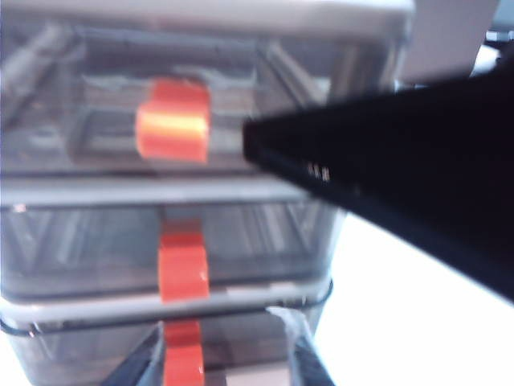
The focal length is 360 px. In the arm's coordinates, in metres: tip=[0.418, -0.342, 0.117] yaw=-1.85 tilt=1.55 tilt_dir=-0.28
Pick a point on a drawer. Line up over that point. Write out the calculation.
Drawer: pixel (96, 240)
Spot straight below the gripper: below the image
Error right in the image: about -0.049 m
Error up in the image: about 0.037 m
Image right, in the arm's axes = (cos(yaw), sin(yaw)) = (cos(-1.85), sin(-1.85)) = (-0.276, -0.961)
Image up, in the arm's axes = (-sin(yaw), cos(yaw)) = (0.961, -0.276)
Move = error right * image right + error up * image up = -0.049 * (-0.276, -0.961) + 0.037 * (0.961, -0.276) = (0.049, 0.037) m
Target = tip + move = (0.418, -0.342) + (0.049, 0.037) = (0.467, -0.305) m
Length of the move = sqrt(0.049^2 + 0.037^2) = 0.061 m
Already lined up (within 0.02 m)? 0.061 >= 0.02, so no
